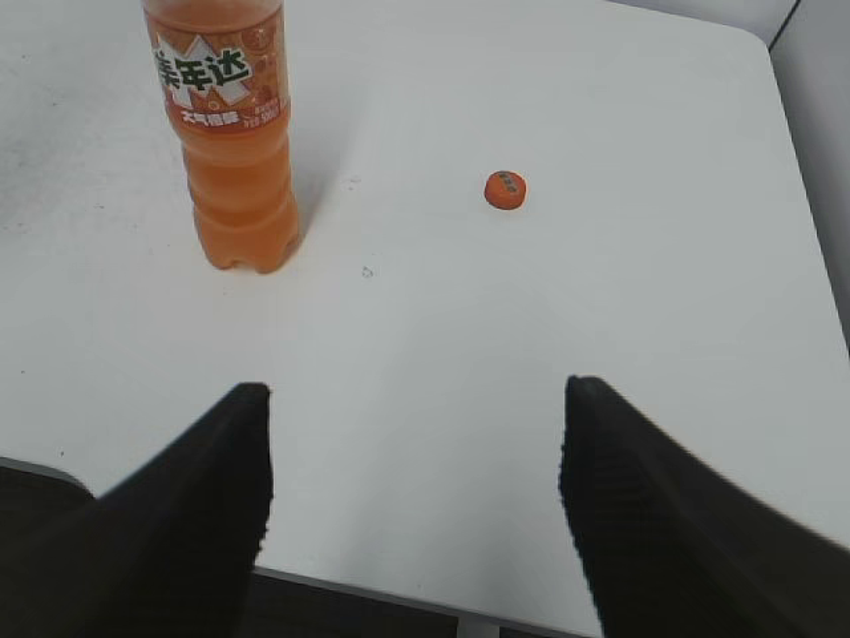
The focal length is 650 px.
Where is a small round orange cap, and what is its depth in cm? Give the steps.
Pixel: (506, 186)
Edge pixels: (485, 190), (526, 190)
Span in the image = 526 - 485 = 41 px
Real span ≈ 3.0 cm
Distance from the camera = focal length · real span / span in the image = 650 · 3.0 / 41 = 47.6 cm
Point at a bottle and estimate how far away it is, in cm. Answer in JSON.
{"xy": [219, 56], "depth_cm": 29.4}
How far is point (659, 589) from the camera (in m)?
0.080
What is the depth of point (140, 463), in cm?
33.8
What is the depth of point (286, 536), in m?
0.325
